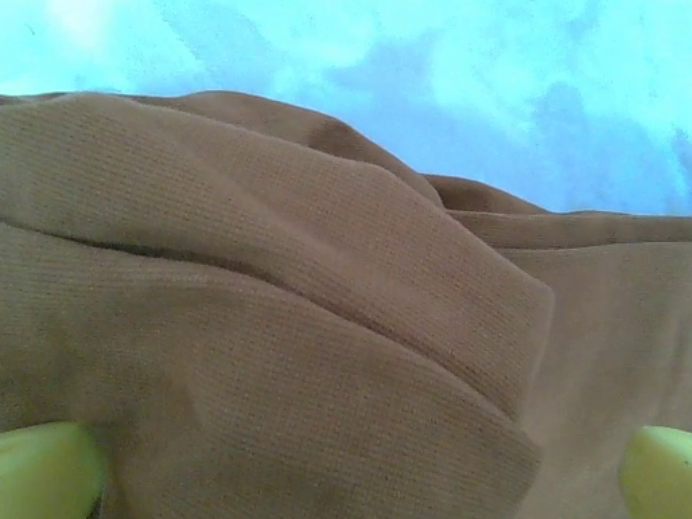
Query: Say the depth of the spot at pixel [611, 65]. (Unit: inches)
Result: approx. 6.7 inches
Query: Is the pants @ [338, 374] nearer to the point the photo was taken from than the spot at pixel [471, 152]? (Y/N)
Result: Y
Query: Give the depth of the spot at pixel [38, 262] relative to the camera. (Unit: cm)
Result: approx. 8.2 centimetres
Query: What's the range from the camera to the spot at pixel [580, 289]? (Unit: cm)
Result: approx. 16.7 centimetres
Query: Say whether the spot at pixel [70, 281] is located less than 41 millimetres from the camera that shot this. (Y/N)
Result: N
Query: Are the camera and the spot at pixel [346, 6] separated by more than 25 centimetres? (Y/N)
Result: N
